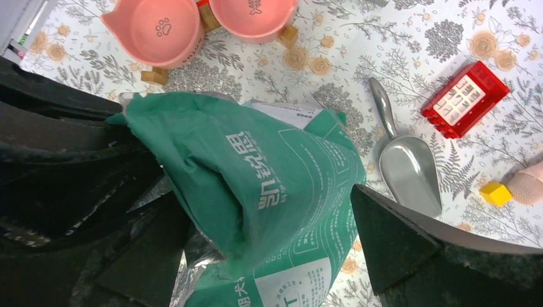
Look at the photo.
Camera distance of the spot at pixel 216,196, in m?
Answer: 0.102 m.
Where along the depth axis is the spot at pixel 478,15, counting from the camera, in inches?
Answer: 16.5 in.
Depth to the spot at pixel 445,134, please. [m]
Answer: 0.427 m.
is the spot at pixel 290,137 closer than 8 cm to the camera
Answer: No.
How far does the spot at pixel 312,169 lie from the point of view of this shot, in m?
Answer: 0.154 m.
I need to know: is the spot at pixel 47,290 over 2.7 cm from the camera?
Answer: Yes.
